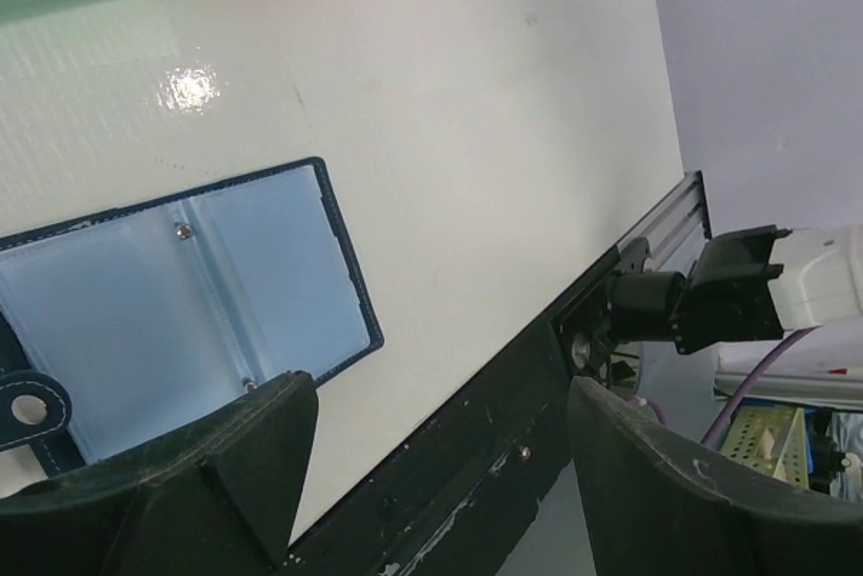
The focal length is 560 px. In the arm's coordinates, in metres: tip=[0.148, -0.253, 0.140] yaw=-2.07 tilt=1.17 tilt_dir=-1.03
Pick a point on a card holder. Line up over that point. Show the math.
Card holder: at (170, 305)
Going straight down, the gripper lands at: (217, 364)
Error right in the image ≈ -0.020 m
Error up in the image ≈ 0.023 m
Image right, in the arm's axes = (cos(yaw), sin(yaw)) = (cos(-2.07), sin(-2.07)) = (-0.479, -0.878)
Image up, in the arm's axes = (-sin(yaw), cos(yaw)) = (0.878, -0.479)
Move = error right × image right + error up × image up = -0.020 × (-0.479, -0.878) + 0.023 × (0.878, -0.479) = (0.030, 0.007) m
Goal = tip + move = (0.148, -0.253) + (0.030, 0.007) = (0.178, -0.246) m
Length of the move = √(0.030² + 0.007²) = 0.031 m
Lined up before the move (within 0.02 m)? 0.031 ≥ 0.02, so no
